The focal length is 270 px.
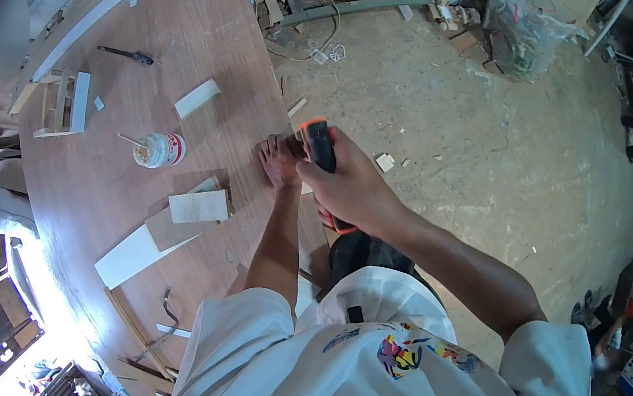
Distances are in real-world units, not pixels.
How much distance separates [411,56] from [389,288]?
1266 mm

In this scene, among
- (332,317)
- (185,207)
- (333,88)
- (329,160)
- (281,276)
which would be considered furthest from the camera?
(333,88)

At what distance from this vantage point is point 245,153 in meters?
0.605

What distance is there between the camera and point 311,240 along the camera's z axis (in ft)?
2.074

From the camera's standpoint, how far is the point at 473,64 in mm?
1229

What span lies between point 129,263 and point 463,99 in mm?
1720

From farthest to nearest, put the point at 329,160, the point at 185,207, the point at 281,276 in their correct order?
the point at 185,207 > the point at 281,276 > the point at 329,160

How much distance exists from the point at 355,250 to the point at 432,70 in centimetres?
121.9

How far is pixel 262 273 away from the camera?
0.337 m

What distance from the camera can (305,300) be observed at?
2.090 feet

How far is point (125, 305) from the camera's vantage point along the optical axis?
2.275ft

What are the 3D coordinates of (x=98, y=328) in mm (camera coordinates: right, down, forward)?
(-928, 535, 723)

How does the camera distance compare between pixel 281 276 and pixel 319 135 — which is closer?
pixel 319 135

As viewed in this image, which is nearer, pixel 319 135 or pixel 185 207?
pixel 319 135

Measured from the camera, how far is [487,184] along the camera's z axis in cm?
133.9

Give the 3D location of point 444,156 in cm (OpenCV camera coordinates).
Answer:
(71.0, -23.8, 134.1)

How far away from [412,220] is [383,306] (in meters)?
0.288

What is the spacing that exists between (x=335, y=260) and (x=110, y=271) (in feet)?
2.425

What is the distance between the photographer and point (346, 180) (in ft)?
0.763

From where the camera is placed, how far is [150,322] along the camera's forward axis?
70.3cm

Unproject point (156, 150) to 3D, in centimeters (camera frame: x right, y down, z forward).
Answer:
(-33.9, -10.8, 48.2)

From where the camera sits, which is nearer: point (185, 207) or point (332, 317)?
point (332, 317)

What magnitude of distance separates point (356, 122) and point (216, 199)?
93.7cm
